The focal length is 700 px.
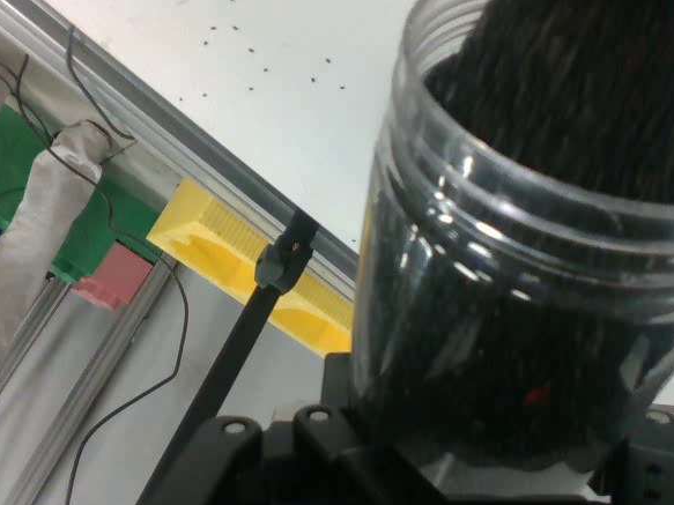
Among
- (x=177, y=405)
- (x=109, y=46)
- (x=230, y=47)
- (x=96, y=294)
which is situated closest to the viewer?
(x=230, y=47)

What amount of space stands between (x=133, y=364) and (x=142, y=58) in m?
1.736

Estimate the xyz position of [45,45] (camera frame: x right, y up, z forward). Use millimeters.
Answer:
(-240, 171, 580)

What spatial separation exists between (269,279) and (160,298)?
1.684m

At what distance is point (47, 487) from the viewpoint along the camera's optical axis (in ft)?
6.320

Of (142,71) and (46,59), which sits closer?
(142,71)

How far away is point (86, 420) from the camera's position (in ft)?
6.563

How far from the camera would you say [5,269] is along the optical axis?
1.622 metres

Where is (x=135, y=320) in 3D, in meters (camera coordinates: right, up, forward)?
(-0.608, -0.207, 2.111)

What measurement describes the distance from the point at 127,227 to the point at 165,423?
2.186ft

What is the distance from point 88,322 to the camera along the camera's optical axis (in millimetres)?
2194

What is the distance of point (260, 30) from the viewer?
360 millimetres

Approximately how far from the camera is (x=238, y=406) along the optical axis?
1.512 m

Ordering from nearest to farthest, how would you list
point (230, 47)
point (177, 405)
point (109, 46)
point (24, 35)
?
point (230, 47), point (109, 46), point (24, 35), point (177, 405)

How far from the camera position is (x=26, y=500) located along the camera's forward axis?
1.888 metres

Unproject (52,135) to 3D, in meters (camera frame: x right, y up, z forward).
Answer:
(-0.814, 0.335, 2.011)

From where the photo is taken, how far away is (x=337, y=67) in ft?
1.176

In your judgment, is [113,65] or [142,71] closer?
[142,71]

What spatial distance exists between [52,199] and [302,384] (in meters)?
0.829

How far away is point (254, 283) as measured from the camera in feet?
2.698

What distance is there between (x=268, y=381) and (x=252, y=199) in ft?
2.970

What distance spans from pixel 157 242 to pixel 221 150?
0.192m

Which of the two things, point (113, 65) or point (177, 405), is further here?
point (177, 405)
